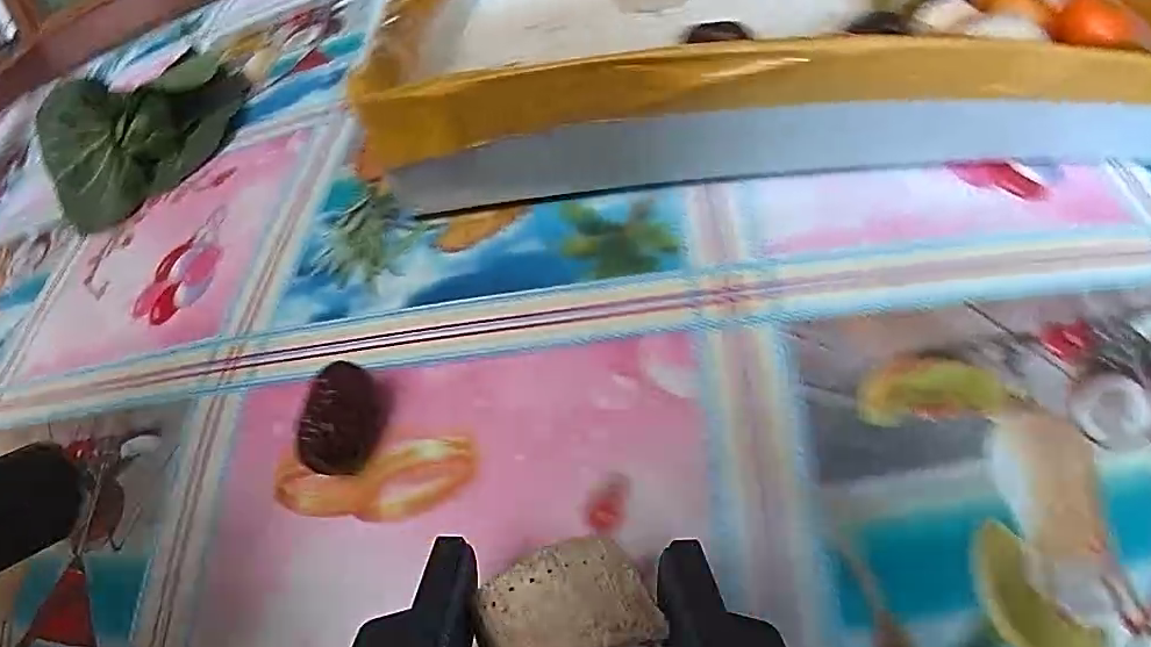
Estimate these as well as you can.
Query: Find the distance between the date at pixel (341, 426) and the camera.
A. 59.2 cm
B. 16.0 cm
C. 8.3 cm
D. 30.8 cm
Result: B. 16.0 cm
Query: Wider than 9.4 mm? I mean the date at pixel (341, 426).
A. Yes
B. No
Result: A. Yes
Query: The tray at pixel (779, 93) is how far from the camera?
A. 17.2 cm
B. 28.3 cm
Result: A. 17.2 cm
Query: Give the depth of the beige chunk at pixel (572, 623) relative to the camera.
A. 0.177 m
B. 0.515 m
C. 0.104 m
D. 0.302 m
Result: C. 0.104 m
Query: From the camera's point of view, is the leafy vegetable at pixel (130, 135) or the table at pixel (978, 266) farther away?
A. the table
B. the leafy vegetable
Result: B. the leafy vegetable
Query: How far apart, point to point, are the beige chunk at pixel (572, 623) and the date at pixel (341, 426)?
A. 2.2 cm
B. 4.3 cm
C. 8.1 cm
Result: C. 8.1 cm
